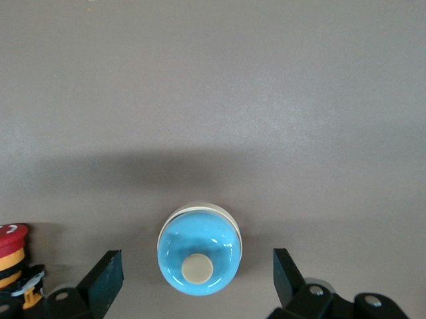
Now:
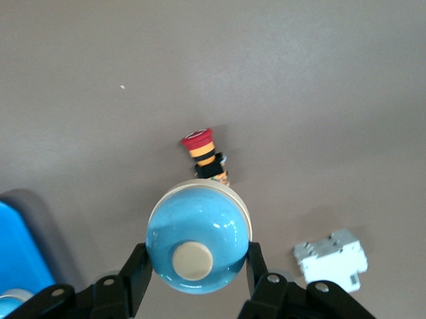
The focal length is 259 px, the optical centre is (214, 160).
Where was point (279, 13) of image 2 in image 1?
[176, 87]
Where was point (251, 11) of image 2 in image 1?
[136, 73]
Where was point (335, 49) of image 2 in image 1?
[249, 161]
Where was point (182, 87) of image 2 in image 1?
[8, 152]
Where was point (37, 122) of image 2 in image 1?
out of view
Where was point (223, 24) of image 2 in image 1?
[91, 79]
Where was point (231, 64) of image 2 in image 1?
[90, 139]
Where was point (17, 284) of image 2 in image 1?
out of view
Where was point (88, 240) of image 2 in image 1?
out of view
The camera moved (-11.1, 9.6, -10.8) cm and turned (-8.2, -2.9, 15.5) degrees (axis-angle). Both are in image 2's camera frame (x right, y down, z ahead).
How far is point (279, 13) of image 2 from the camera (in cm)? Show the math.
Same point in image 1: (176, 87)
Lens distortion: small
With the camera's turn undone = (176, 87) rotated by (8.2, 2.9, -15.5) degrees = (164, 58)
Shift in x = 164 - 279 = -115 px
Pixels from centre = 164 - 214 = -50 px
Depth = (focal length * move right - pixels from centre * move ahead) / shift = (259 * (-11.1) - (-50) * (-10.8)) / (-115) = (-2874.9 - 540) / (-115) = -3414.9 / (-115) = 29.7 cm
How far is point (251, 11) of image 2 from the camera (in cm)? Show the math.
Same point in image 1: (136, 73)
Lens distortion: small
With the camera's turn undone = (136, 73) rotated by (8.2, 2.9, -15.5) degrees = (120, 56)
Shift in x = 120 - 251 = -131 px
Pixels from centre = 120 - 214 = -94 px
Depth = (focal length * move right - pixels from centre * move ahead) / shift = (259 * (-11.1) - (-94) * (-10.8)) / (-131) = (-2874.9 - 1015.2) / (-131) = -3890.1 / (-131) = 29.7 cm
